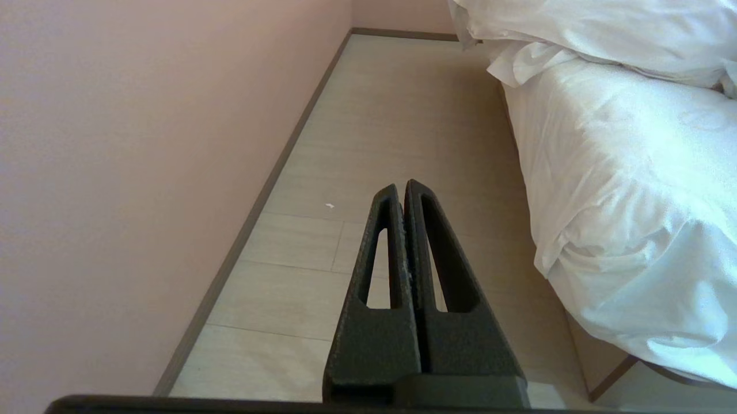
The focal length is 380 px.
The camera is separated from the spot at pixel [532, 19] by 778mm.
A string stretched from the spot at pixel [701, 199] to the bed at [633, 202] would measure 62mm.
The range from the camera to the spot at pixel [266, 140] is 1113mm.
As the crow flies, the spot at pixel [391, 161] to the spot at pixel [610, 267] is 909mm.
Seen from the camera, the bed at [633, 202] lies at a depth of 439mm.
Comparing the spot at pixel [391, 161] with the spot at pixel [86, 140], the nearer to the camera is the spot at pixel [86, 140].
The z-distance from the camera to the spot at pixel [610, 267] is 471mm.
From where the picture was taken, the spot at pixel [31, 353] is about 458mm away.
